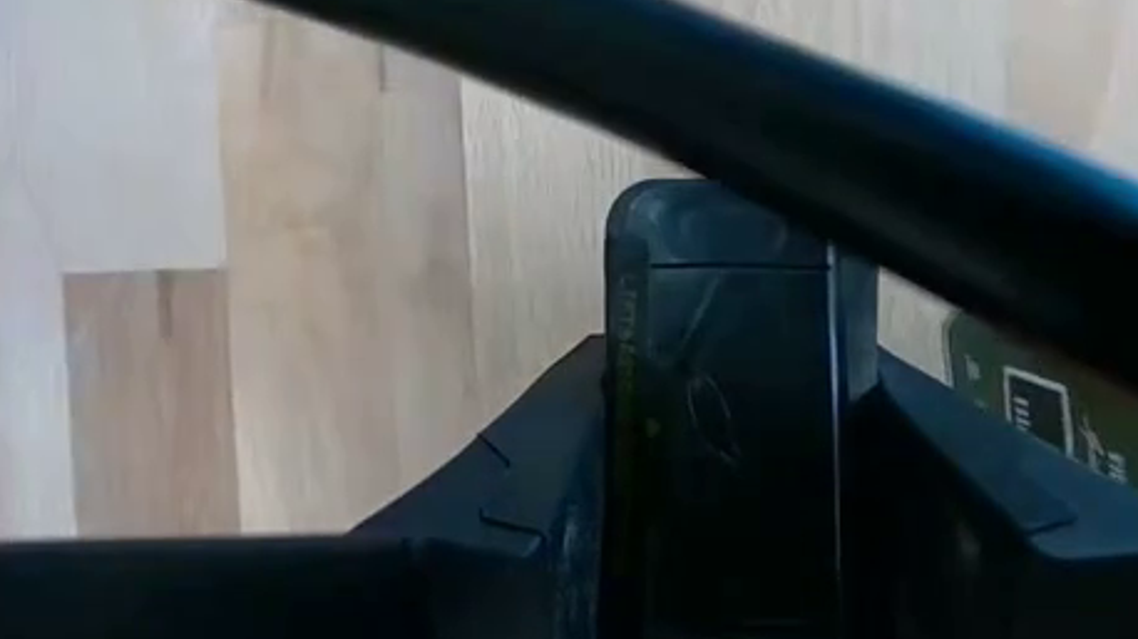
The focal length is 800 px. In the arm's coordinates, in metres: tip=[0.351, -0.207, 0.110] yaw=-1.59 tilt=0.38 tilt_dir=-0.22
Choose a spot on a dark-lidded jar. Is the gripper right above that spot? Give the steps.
Dark-lidded jar: at (721, 401)
Going straight down, the gripper lands at: (735, 369)
Error right in the picture ~ -0.006 m
Error up in the picture ~ 0.001 m
Picture right, in the arm's axes = (cos(yaw), sin(yaw)) = (cos(-1.59), sin(-1.59)) = (-0.019, -1.000)
Picture up, in the arm's axes = (-sin(yaw), cos(yaw)) = (1.000, -0.019)
Move = error right * picture right + error up * picture up = -0.006 * (-0.019, -1.000) + 0.001 * (1.000, -0.019) = (0.001, 0.006) m
Goal = tip + move = (0.351, -0.207) + (0.001, 0.006) = (0.352, -0.201) m
Distance to move = sqrt(0.001**2 + 0.006**2) = 0.006 m
Lined up (within 0.02 m)? 0.006 < 0.02, so yes
